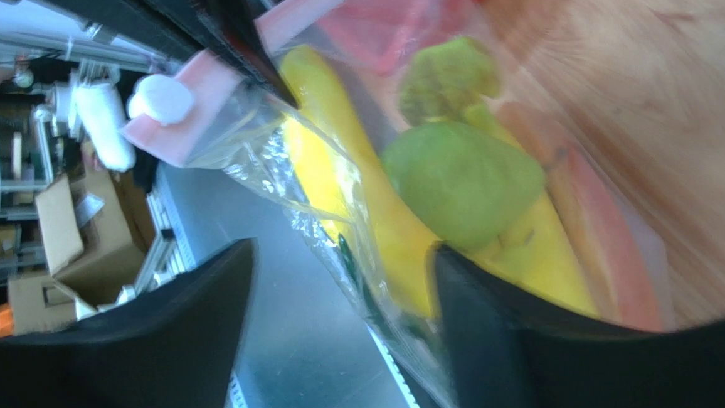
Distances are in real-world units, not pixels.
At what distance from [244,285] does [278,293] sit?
0.46m

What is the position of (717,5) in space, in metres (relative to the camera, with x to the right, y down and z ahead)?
(0.211, -0.118, 0.249)

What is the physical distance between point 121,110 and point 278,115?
83.7 centimetres

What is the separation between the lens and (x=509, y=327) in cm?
7.6

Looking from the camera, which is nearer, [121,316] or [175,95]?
[121,316]

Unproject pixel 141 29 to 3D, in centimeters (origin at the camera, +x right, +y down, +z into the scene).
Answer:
(-7.2, -5.7, 12.6)

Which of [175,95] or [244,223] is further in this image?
[244,223]

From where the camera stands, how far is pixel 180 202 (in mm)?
796

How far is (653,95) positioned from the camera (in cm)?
27.2

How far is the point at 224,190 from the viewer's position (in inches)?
26.35

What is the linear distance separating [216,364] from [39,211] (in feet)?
4.89

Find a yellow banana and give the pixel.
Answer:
[370,209]

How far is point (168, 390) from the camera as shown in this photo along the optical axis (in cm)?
7.4

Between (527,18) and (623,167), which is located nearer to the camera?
(623,167)

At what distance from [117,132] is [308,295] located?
603 mm

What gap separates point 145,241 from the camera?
1.25 meters

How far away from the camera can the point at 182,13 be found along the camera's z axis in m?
0.12

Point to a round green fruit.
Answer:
[463, 183]

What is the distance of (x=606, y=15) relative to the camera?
28.6cm
